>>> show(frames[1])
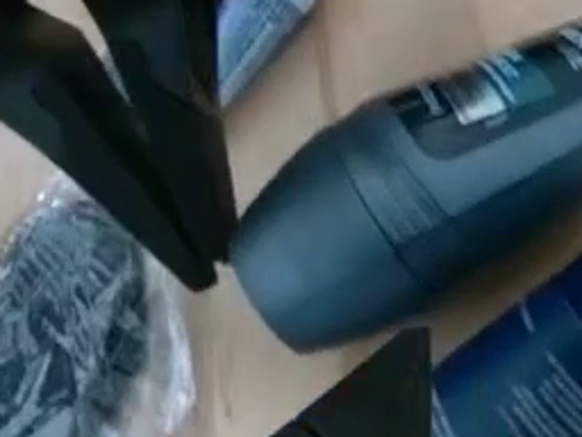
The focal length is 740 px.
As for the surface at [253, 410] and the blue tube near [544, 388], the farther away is the surface at [253, 410].
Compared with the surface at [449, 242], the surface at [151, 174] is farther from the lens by 2.7 centimeters.
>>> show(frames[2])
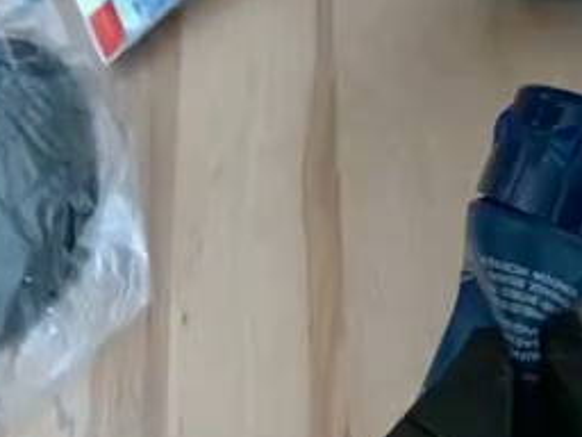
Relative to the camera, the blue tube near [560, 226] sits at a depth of 9.3 centimeters.
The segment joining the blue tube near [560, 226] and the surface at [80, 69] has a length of 17.3 centimeters.
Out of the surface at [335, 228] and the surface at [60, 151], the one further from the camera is the surface at [60, 151].
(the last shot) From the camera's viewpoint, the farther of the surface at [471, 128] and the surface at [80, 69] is the surface at [80, 69].
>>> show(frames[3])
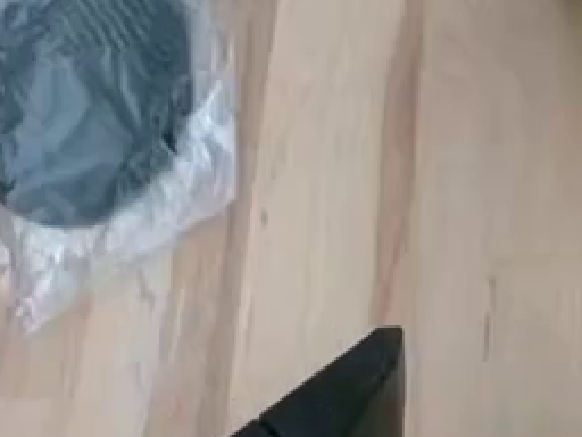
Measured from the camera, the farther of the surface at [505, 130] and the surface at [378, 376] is the surface at [505, 130].
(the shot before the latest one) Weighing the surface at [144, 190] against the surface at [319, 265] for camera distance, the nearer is the surface at [319, 265].
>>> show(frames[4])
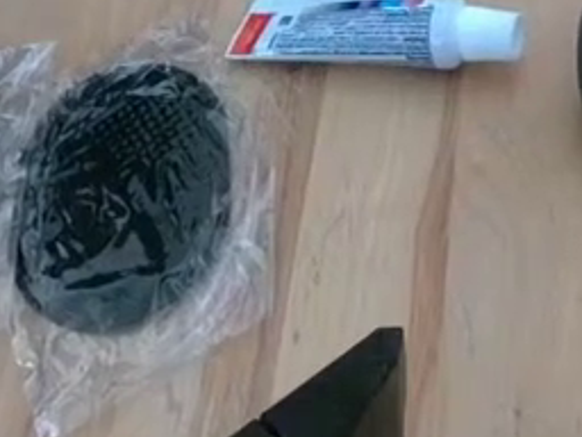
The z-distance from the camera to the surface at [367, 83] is 25.3 centimeters.
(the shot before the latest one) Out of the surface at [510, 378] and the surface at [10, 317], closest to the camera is the surface at [510, 378].
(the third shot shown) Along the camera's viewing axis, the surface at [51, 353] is 22.9 centimeters out.
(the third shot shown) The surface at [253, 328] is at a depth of 20.8 centimeters.
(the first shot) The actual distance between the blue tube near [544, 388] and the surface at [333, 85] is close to 13.2 centimeters.
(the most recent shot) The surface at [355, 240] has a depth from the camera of 22.9 centimeters.
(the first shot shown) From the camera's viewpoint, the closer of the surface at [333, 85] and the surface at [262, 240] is the surface at [262, 240].
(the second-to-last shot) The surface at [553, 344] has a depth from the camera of 17.6 centimeters.
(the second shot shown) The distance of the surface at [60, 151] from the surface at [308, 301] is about 8.5 centimeters.
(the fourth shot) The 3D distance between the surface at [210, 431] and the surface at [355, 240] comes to 7.0 centimeters.
